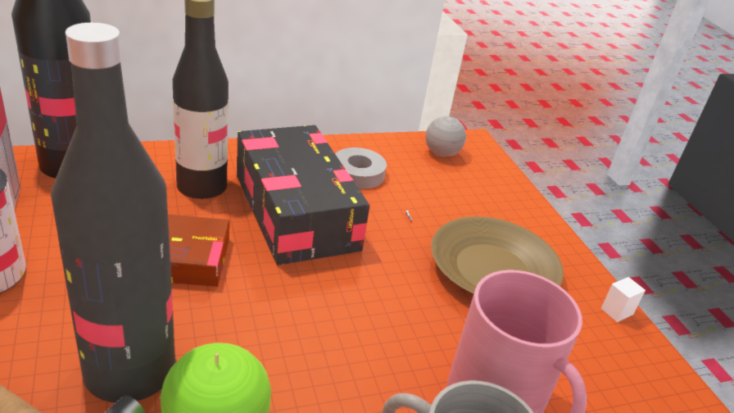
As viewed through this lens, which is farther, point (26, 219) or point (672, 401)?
point (26, 219)

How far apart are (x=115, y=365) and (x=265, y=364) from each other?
0.133m

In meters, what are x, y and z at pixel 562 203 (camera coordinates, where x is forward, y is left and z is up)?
(2.652, -0.783, 0.011)

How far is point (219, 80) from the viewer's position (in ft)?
2.333

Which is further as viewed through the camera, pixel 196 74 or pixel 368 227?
pixel 368 227

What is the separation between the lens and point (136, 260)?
0.464 meters

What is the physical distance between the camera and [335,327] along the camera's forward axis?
64.1 centimetres

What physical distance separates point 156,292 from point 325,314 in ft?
0.662

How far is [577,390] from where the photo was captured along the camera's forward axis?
498 millimetres

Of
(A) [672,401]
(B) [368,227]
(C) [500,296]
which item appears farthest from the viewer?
(B) [368,227]

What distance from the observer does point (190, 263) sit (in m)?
0.647

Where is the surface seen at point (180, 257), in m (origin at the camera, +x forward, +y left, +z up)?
(0.652, 0.184, -0.050)

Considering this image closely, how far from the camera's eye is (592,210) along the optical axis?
264.2 cm

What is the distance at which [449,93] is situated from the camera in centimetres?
284.2

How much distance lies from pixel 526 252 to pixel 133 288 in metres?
0.456

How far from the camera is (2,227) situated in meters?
0.587

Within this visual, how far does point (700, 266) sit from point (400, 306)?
83.20 inches

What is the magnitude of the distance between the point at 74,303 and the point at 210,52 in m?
0.318

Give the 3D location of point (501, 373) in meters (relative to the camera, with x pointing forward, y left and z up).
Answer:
(0.521, -0.106, -0.131)

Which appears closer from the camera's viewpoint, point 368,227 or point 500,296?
point 500,296

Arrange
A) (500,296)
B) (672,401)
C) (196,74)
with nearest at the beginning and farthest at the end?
(500,296) → (672,401) → (196,74)

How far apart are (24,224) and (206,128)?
0.707 ft

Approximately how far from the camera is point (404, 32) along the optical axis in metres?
1.169
